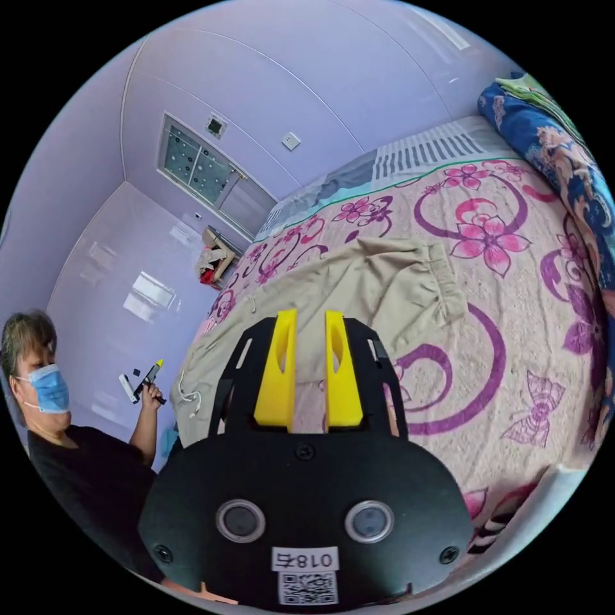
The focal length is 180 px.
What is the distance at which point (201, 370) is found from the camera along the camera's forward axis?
56.4cm

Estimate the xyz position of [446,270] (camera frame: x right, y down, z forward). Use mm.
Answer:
(191, -59, 203)

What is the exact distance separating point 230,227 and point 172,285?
1105 millimetres

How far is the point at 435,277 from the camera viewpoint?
0.694 ft

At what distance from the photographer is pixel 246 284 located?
708 millimetres

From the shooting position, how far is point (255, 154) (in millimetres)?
869

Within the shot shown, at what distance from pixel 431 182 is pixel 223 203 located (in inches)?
69.21

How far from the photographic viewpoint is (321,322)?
0.326 meters

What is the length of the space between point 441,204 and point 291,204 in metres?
0.890

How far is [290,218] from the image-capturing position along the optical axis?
2.632 feet

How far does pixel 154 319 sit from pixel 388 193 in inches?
101.33

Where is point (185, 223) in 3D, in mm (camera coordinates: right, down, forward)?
(-1661, -1211, 1916)

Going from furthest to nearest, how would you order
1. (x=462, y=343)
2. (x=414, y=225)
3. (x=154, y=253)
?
(x=154, y=253)
(x=414, y=225)
(x=462, y=343)

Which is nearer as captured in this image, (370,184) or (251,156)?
(370,184)

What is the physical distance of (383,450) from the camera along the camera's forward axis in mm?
44

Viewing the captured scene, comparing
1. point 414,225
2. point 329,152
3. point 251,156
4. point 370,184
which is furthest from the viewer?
point 251,156

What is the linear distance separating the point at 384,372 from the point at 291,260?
49.8 centimetres

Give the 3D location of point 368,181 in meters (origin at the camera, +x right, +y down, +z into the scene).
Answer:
(0.202, -0.445, 0.497)

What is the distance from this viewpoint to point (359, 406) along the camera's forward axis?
63 millimetres

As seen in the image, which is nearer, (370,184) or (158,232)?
(370,184)

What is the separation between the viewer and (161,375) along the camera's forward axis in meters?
1.753

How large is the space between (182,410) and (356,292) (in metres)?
0.749

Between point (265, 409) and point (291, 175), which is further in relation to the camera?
point (291, 175)
